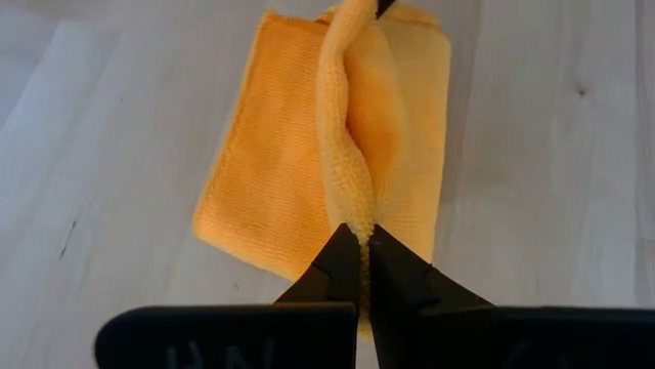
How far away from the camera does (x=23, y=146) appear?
0.206 m

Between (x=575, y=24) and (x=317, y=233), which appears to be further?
(x=575, y=24)

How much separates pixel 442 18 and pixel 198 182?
18.8 centimetres

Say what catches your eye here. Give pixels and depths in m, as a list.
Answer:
- ridge (336,113): 0.115 m

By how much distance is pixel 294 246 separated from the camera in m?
0.157

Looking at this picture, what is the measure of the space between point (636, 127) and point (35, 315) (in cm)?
35.2

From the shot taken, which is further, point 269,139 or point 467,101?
point 467,101

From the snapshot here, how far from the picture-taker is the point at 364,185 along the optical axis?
0.108m

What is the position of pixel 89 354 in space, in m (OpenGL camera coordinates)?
(-0.125, -0.086, -0.170)

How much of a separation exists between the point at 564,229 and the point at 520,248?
0.088 feet

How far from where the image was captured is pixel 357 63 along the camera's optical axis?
0.122m

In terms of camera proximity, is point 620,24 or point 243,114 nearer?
point 243,114

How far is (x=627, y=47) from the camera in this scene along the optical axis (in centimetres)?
20.5

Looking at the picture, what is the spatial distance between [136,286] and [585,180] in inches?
10.00

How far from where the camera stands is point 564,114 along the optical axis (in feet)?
0.637

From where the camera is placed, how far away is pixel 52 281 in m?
0.181

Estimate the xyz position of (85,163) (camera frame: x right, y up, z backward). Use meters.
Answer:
(-0.150, 0.015, -0.201)

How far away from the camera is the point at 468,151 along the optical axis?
19.1 cm
